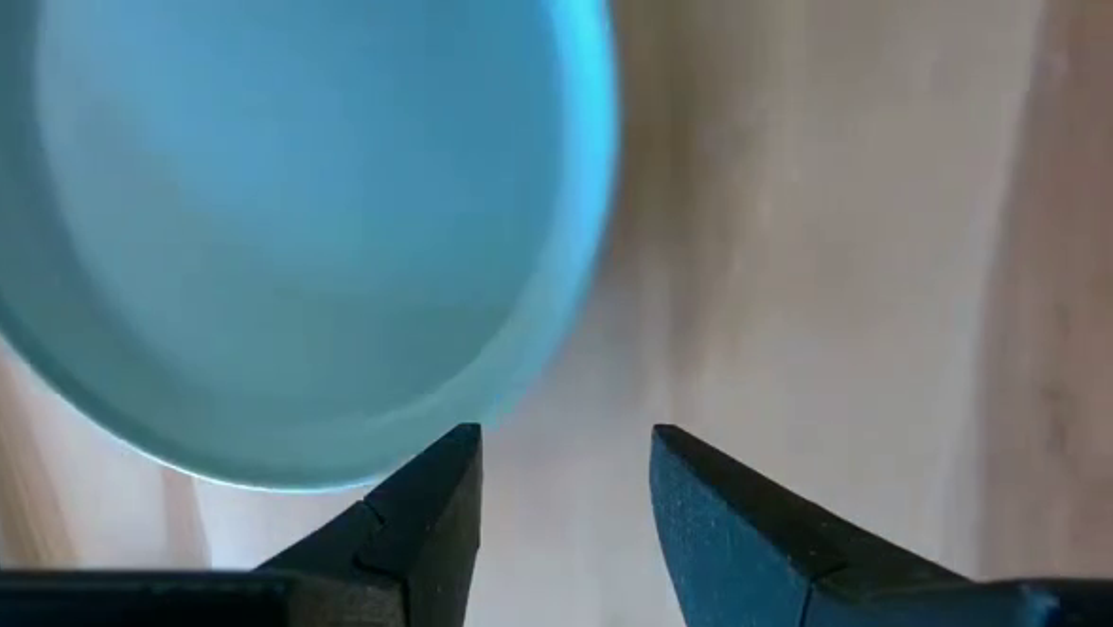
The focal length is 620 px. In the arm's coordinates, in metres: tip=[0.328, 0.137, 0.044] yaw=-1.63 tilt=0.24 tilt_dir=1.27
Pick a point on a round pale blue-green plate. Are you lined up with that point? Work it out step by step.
Round pale blue-green plate: pixel (269, 226)
Where the gripper would land: (606, 359)
Offset right in the image ≈ -0.092 m
Offset up in the image ≈ 0.033 m
Image right, in the arm's axes = (cos(yaw), sin(yaw)) = (cos(-1.63), sin(-1.63)) = (-0.059, -0.998)
Image up, in the arm's axes = (-sin(yaw), cos(yaw)) = (0.998, -0.059)
Move = offset right × image right + offset up × image up = -0.092 × (-0.059, -0.998) + 0.033 × (0.998, -0.059) = (0.038, 0.090) m
Goal = tip + move = (0.328, 0.137) + (0.038, 0.090) = (0.366, 0.227) m
Distance to move = √(0.038² + 0.090²) = 0.098 m
Lined up (within 0.02 m)? 0.098 ≥ 0.02, so no
